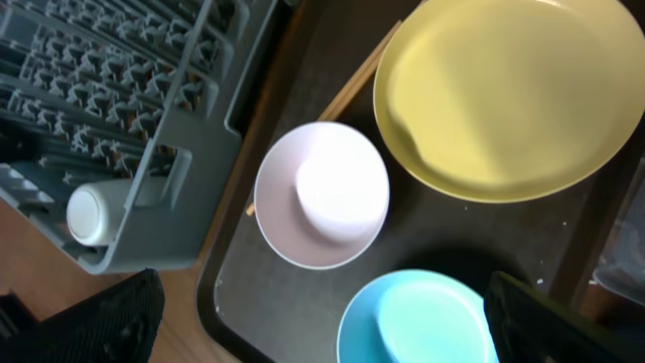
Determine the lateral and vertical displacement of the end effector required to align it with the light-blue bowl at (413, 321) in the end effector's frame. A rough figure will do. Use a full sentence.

To point right at the light-blue bowl at (413, 321), I need to shift 3 inches right and 6 inches down.

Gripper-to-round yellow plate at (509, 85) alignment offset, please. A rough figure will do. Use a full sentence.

The end effector points straight at the round yellow plate at (509, 85) after shifting 6 inches right and 1 inch up.

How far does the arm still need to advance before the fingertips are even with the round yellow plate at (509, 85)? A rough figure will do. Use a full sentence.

The gripper's remaining advance to be level with the round yellow plate at (509, 85) is 8 inches.

